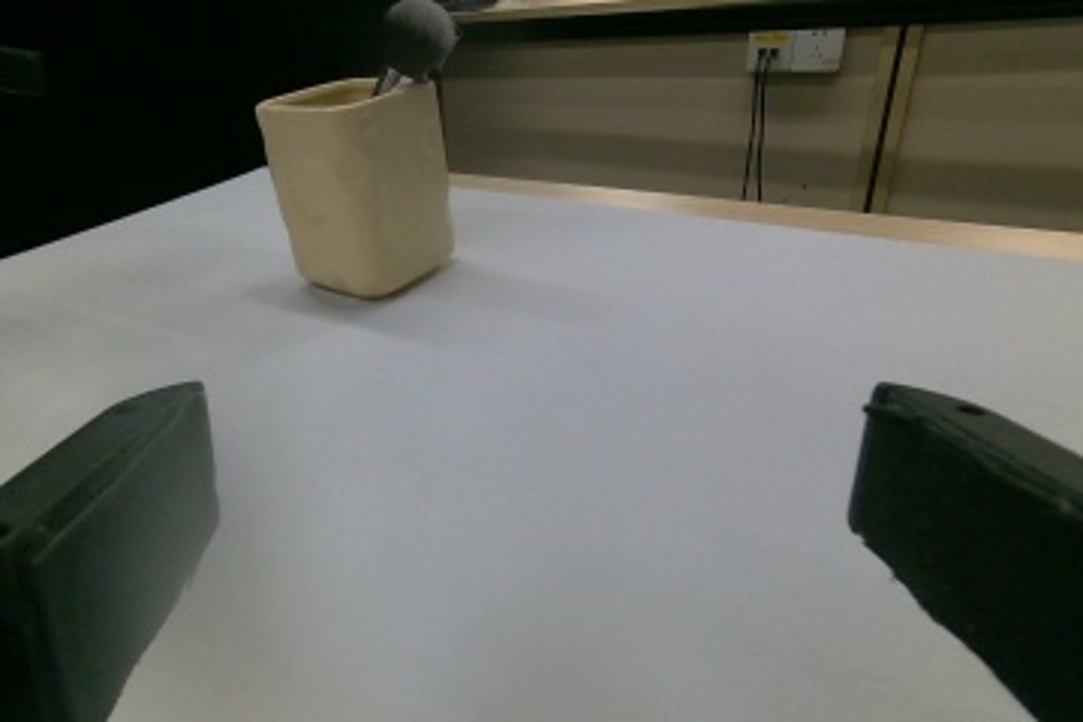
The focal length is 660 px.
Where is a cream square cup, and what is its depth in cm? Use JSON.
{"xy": [353, 145], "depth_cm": 32.8}
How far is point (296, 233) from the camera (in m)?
0.381
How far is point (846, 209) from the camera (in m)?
1.359
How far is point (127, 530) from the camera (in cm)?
7.0
